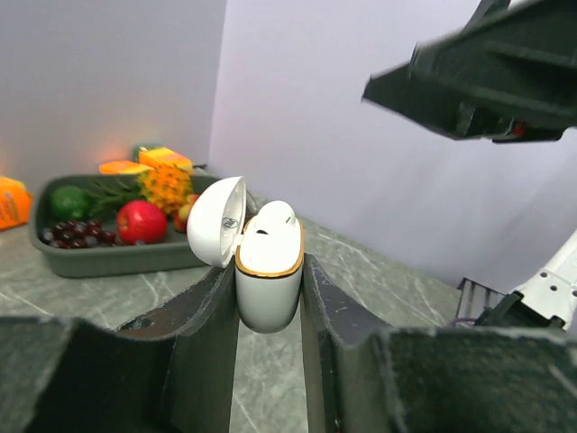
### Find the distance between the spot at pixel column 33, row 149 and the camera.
0.631 m

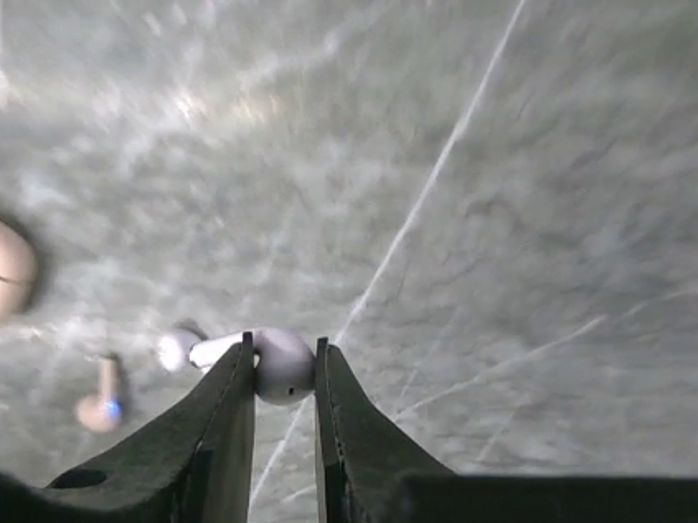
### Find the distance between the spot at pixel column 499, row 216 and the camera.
0.254 m

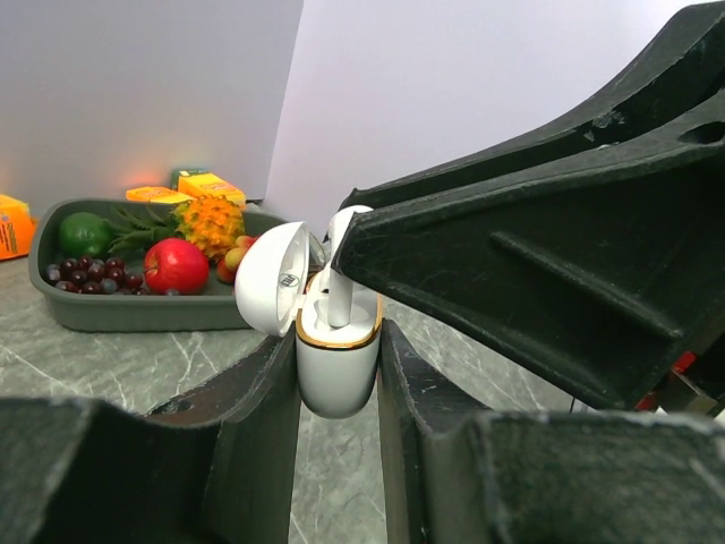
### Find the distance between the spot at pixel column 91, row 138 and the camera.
0.652 m

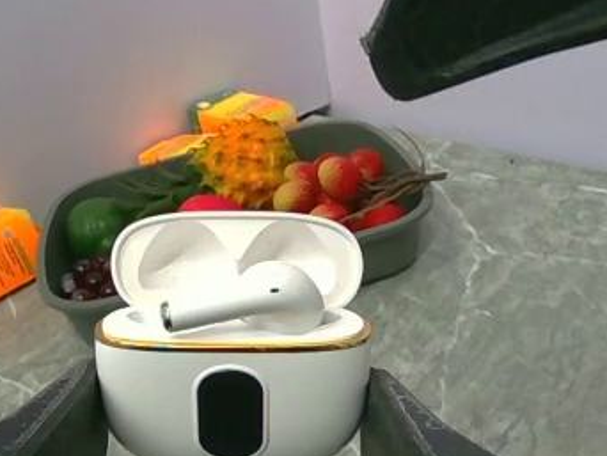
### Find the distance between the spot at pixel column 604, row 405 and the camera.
0.455 m

